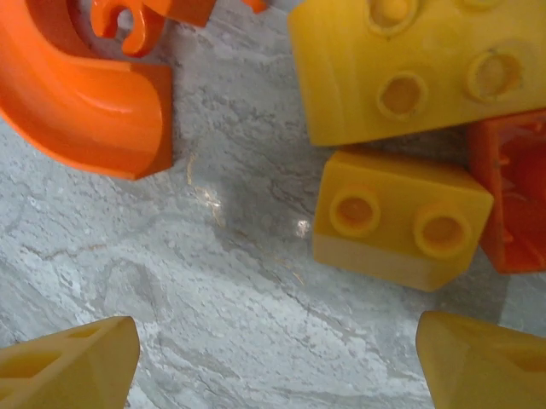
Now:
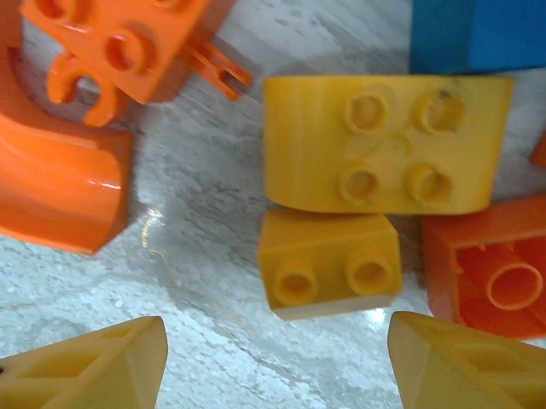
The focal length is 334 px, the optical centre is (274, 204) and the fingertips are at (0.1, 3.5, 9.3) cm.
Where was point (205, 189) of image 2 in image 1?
[241, 118]
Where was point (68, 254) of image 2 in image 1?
[126, 194]
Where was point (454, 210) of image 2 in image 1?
[529, 98]
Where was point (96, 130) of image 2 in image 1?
[135, 60]
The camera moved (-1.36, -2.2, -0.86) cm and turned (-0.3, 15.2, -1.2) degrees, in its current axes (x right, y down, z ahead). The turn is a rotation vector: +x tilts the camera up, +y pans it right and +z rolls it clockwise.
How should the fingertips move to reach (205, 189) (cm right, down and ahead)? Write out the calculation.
In image 1: (241, 118)
Lens distortion: small
Corrected for the turn = (241, 118) rotated by (0.3, -15.2, 1.2) degrees = (149, 109)
Parallax in y = 109 - 189 = -80 px
Pixels from centre = 109 - 204 = -95 px
Depth = (focal length * move down - pixels from centre * move ahead) / parallax = (334 * (-2.2) - (-95) * (-0.86)) / (-80) = (-734.8 - 81.7) / (-80) = -816.5 / (-80) = 10.2 cm
Right of the camera = (x - centre x) * depth / focal length = (205 - 274) * 10.2 / 334 = -2.1 cm
Down from the camera = (y - centre y) * depth / focal length = (189 - 204) * 10.2 / 334 = -0.5 cm
From the fingertips = (right, down, depth) - fingertips = (-2.1, -0.5, 10.2) - (0.1, 3.5, 9.3) = (-2.2, -4.0, 0.9) cm
Is that point where the fingertips would close? no
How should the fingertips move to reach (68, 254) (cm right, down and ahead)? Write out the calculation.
In image 1: (126, 194)
Lens distortion: small
Corrected for the turn = (126, 194) rotated by (0.3, -15.2, 1.2) degrees = (3, 186)
Parallax in y = 186 - 254 = -68 px
Pixels from centre = 186 - 204 = -18 px
Depth = (focal length * move down - pixels from centre * move ahead) / parallax = (334 * (-2.2) - (-18) * (-0.86)) / (-68) = (-734.8 - 15.48) / (-68) = -750.28 / (-68) = 11.0 cm
Right of the camera = (x - centre x) * depth / focal length = (68 - 274) * 11.0 / 334 = -6.8 cm
Down from the camera = (y - centre y) * depth / focal length = (254 - 204) * 11.0 / 334 = 1.6 cm
From the fingertips = (right, down, depth) - fingertips = (-6.8, 1.6, 11.0) - (0.1, 3.5, 9.3) = (-6.9, -1.9, 1.7) cm
Is that point where the fingertips would close? no
